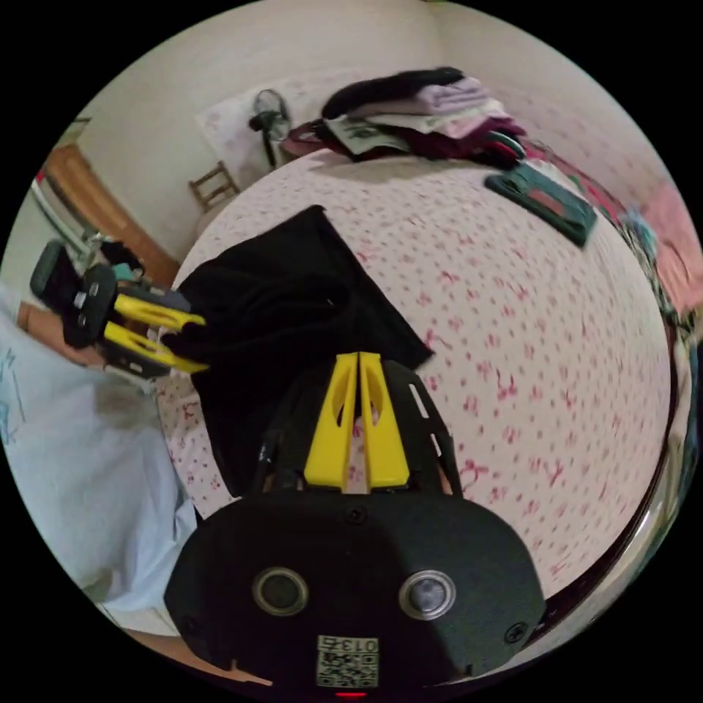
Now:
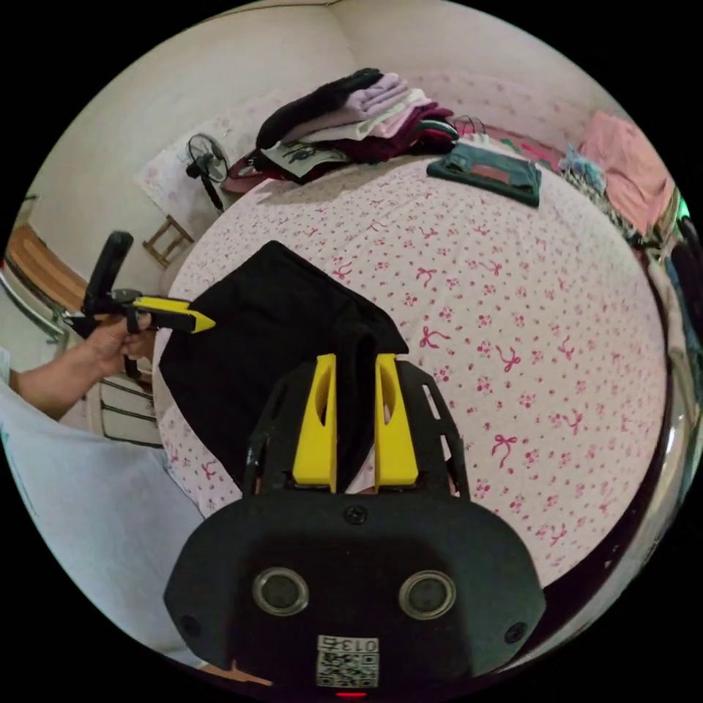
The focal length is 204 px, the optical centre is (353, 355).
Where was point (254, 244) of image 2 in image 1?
[292, 209]
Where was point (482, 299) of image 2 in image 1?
[497, 320]
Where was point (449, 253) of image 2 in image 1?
[478, 264]
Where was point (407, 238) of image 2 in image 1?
[441, 239]
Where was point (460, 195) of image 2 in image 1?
[509, 213]
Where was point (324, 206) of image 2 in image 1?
[371, 188]
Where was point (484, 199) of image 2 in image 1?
[532, 224]
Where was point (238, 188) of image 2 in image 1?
[294, 150]
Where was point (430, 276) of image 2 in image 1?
[452, 282]
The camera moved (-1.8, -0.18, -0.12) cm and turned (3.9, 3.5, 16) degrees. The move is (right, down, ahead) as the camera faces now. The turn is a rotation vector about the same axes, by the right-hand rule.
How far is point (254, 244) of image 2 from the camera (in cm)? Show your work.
In image 1: (292, 209)
Lens distortion: too large to triangulate
Depth by eye ≈ 36.6 cm
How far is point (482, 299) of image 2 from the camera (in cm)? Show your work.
In image 1: (497, 320)
Lens distortion: too large to triangulate
Depth by eye ≈ 21.1 cm
